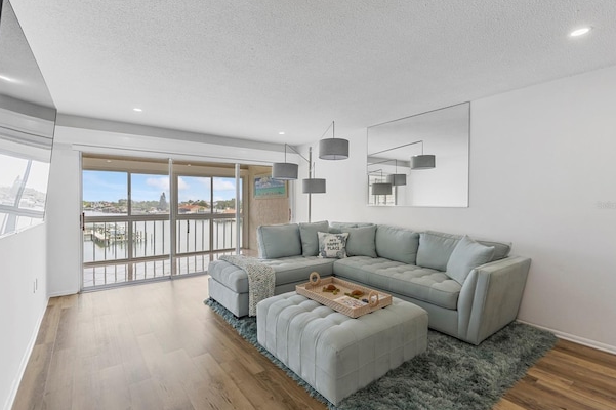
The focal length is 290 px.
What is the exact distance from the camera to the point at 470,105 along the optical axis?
353cm

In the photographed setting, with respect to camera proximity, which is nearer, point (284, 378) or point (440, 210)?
point (284, 378)

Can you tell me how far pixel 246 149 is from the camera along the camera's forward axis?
18.5 ft

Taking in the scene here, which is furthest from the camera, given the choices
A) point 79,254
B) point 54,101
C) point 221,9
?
point 79,254

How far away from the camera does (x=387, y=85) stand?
10.1 ft

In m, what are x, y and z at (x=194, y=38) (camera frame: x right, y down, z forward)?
(-0.85, -1.23, 2.15)

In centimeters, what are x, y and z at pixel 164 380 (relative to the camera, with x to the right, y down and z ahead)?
(-105, 128, 212)

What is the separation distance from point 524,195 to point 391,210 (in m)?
1.74

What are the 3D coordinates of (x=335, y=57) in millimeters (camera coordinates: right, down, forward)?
(230, -1236, 2454)

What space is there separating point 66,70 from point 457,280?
14.0ft

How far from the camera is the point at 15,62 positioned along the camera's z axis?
61.3 inches

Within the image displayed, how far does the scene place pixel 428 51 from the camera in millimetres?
2356

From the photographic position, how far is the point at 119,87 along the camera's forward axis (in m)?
3.08

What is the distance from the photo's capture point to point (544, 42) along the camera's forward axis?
222 centimetres

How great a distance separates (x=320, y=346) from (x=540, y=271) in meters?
2.57

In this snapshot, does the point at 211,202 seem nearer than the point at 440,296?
No

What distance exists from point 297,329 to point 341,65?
2.23 metres

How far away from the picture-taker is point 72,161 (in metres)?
4.03

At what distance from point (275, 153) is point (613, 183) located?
4.89 meters

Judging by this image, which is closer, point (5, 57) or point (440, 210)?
point (5, 57)

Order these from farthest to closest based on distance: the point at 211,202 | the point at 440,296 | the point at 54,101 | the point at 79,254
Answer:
the point at 211,202 → the point at 79,254 → the point at 54,101 → the point at 440,296

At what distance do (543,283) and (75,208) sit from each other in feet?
19.2

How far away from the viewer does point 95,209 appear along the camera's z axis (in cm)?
515
